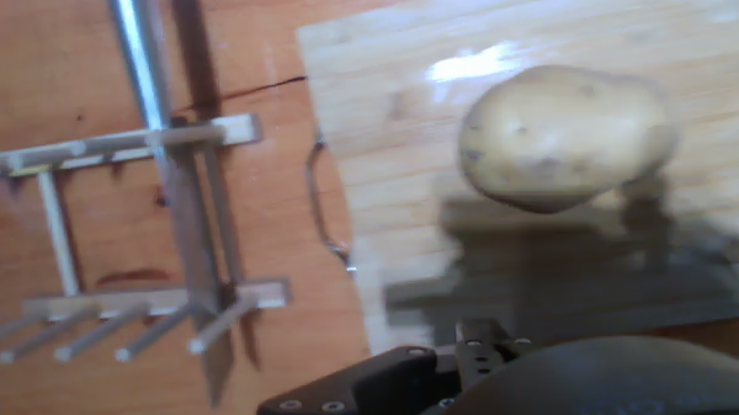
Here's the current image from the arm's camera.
farther one between point (163, 351) and point (657, 17) = point (163, 351)
